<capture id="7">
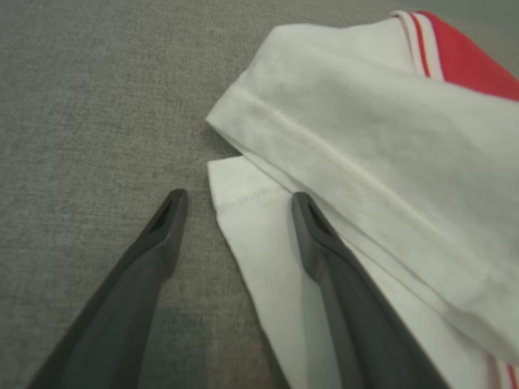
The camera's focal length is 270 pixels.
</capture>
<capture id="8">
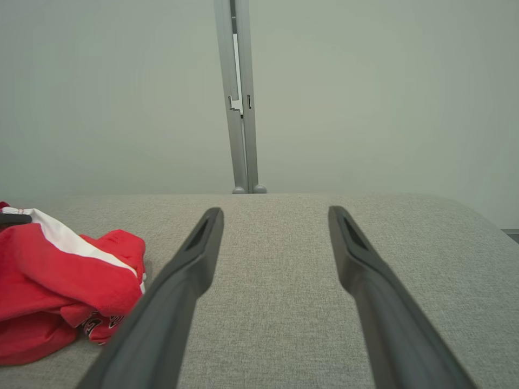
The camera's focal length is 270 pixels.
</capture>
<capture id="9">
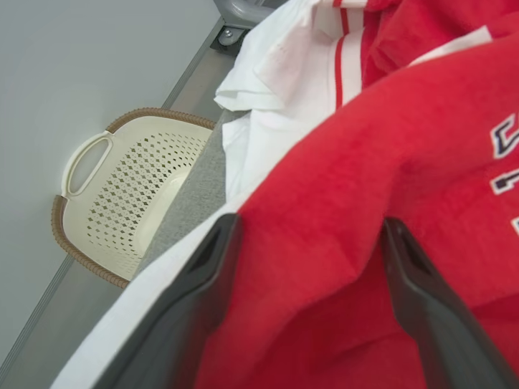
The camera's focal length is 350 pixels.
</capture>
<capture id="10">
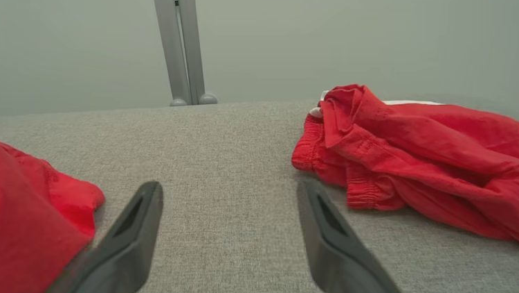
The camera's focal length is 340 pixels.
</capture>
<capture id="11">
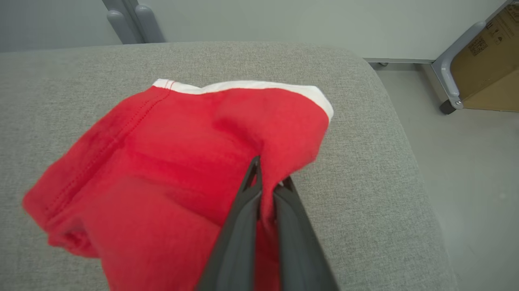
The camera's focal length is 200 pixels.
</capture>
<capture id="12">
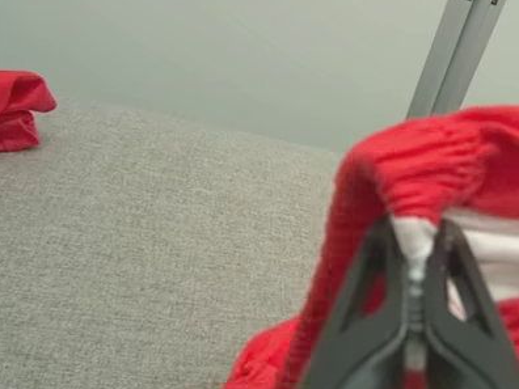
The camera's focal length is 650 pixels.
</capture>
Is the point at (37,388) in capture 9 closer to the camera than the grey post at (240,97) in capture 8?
yes

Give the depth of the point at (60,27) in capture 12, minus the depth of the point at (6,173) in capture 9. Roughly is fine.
21 cm

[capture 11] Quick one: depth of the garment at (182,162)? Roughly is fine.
~15 cm

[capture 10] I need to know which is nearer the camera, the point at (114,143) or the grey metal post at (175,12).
the point at (114,143)

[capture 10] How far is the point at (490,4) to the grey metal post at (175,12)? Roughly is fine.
~55 cm

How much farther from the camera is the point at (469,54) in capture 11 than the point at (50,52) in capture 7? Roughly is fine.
53 cm

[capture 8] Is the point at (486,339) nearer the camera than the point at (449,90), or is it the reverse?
the point at (486,339)

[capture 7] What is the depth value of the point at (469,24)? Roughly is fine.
~22 cm

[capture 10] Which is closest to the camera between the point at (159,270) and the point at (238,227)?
the point at (159,270)

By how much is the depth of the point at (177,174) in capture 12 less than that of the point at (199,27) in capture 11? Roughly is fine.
13 cm

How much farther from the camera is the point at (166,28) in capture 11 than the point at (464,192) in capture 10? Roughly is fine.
30 cm

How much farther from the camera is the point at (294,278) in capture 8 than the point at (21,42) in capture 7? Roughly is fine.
17 cm

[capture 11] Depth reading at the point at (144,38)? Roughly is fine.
~50 cm

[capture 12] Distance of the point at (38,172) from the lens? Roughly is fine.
~35 cm

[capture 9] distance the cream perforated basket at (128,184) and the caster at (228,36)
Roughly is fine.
~32 cm

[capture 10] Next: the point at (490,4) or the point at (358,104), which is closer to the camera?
the point at (358,104)

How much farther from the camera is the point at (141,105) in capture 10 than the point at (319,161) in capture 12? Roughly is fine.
22 cm

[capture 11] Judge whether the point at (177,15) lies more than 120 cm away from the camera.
no

